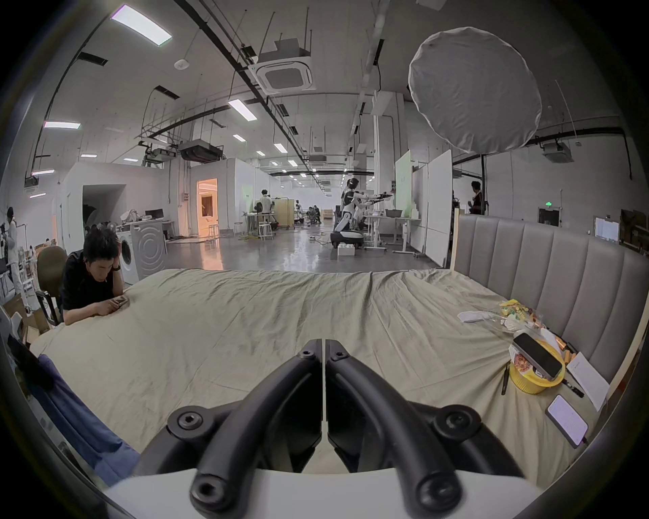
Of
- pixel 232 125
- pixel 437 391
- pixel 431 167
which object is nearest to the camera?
pixel 437 391

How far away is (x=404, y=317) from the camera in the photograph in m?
0.57

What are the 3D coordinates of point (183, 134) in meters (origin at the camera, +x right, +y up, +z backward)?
(-5.288, 4.660, -4.852)

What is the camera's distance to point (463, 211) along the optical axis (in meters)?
0.93

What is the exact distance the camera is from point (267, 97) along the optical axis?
11.589ft

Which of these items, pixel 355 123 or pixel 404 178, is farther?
pixel 355 123

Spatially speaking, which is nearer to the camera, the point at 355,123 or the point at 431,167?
the point at 431,167

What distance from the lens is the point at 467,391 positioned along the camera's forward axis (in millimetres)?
259

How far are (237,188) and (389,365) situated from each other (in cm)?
753.5

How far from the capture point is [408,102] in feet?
16.71

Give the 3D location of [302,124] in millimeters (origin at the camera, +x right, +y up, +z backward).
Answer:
(-868, 5337, -6341)

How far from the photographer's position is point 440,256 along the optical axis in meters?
2.59

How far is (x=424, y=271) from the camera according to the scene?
100.6 cm

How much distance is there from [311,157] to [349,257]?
560.5 centimetres

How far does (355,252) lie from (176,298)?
11.333ft

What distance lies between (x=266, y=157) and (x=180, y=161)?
361.7cm

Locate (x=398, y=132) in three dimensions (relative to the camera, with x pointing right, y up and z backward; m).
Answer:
(2.396, 4.170, -5.094)

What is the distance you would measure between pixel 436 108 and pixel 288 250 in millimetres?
3794

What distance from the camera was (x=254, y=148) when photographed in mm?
6744

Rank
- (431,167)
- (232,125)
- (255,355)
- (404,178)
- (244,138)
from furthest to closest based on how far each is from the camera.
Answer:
(244,138) → (232,125) → (404,178) → (431,167) → (255,355)

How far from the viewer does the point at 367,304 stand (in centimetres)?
66.8

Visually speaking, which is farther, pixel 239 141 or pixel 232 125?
pixel 239 141

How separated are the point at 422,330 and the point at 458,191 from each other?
31.013 feet
